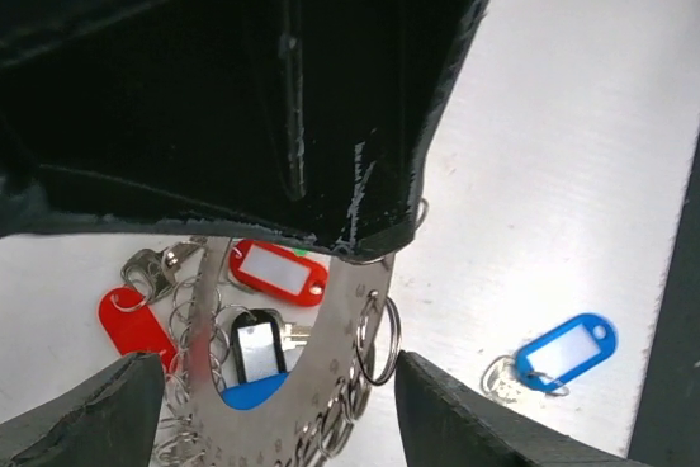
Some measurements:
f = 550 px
If you walked around to the far side and faced the camera, would the red-tagged key near [133, 329] be on your right or left relative to the blue tag near [567, 352]?
right
Should a person facing the camera turn right to look at the red-tagged key near [133, 329]?
yes
